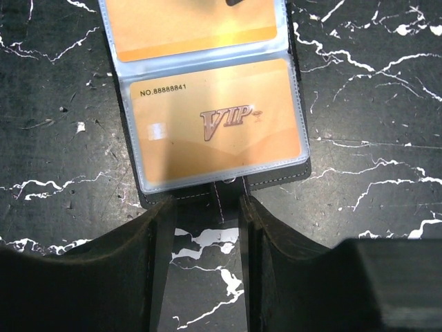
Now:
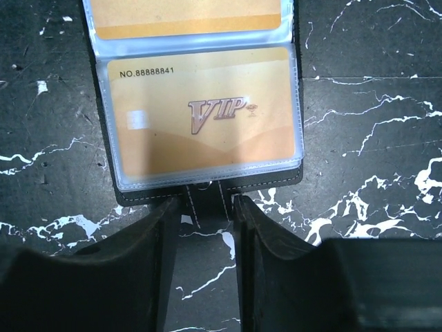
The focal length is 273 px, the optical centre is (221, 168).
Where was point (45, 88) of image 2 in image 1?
[83, 128]
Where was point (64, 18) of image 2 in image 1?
[108, 73]
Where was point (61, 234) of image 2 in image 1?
hidden
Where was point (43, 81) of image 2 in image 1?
[82, 122]
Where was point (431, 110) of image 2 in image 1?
[423, 175]
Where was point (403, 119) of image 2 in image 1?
[397, 181]
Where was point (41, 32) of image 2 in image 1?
[87, 84]
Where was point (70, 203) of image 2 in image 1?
[89, 227]
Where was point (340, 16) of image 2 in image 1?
[342, 89]
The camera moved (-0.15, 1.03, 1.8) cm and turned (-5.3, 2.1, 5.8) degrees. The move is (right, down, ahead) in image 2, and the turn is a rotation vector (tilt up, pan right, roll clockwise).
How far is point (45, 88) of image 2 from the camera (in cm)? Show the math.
In image 1: (83, 128)
Lens distortion: small
With the camera's turn undone = (83, 128) rotated by (5.3, -2.1, -5.8) degrees = (63, 116)
Shift in y = 116 - 88 = 28 px
Pixels from centre = 116 - 168 = -52 px
Depth = (focal length · move down - pixels from centre · move ahead) / shift = (273 · 1.03 - (-52) · 1.8) / 28 = (281.19 - (-93.6)) / 28 = 374.79 / 28 = 13.4 cm
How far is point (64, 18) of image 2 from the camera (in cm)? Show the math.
In image 1: (108, 73)
Lens distortion: small
With the camera's turn undone = (108, 73) rotated by (5.3, -2.1, -5.8) degrees = (81, 55)
Shift in y = 55 - 18 = 37 px
Pixels from centre = 55 - 168 = -113 px
Depth = (focal length · move down - pixels from centre · move ahead) / shift = (273 · 1.03 - (-113) · 1.8) / 37 = (281.19 - (-203.4)) / 37 = 484.59 / 37 = 13.1 cm
